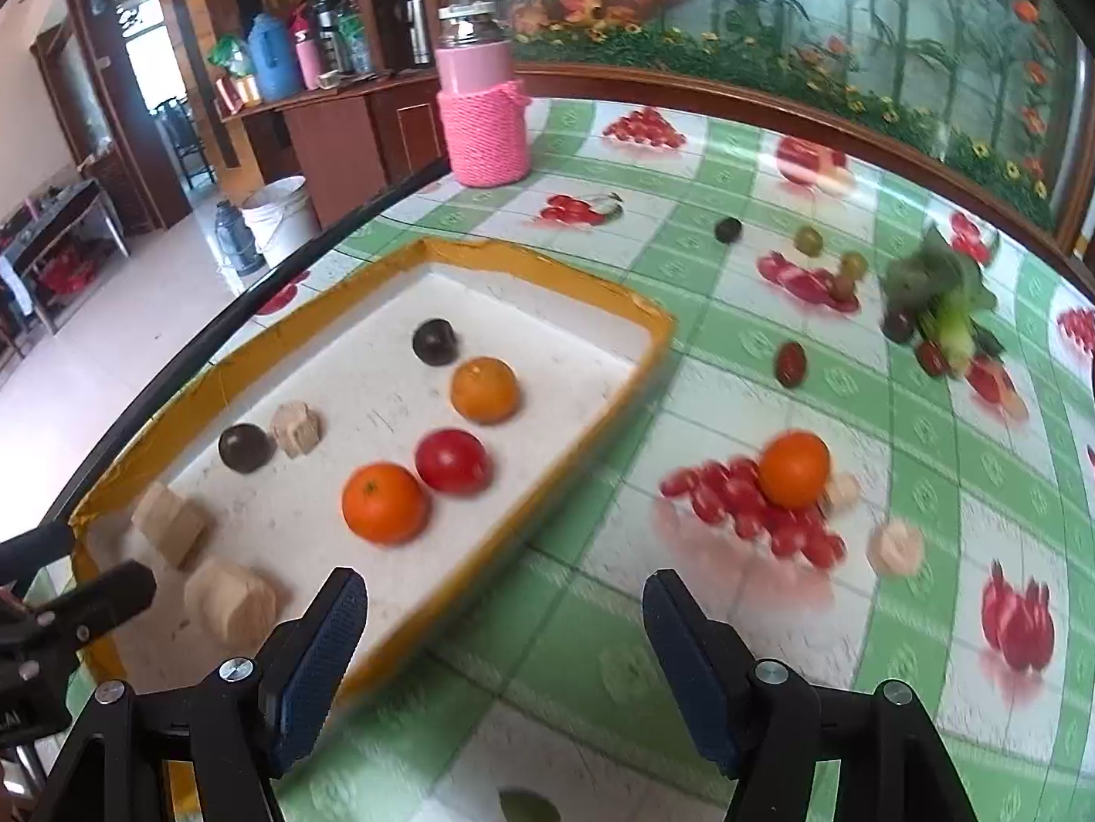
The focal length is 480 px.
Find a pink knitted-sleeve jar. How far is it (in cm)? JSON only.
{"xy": [485, 124], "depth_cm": 34.5}
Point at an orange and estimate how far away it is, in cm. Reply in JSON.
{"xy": [794, 469], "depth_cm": 17.1}
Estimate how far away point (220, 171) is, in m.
1.68
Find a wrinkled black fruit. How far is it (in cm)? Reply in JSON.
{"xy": [433, 340], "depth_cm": 24.9}
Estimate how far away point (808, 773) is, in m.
0.05
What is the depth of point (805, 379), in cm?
23.1
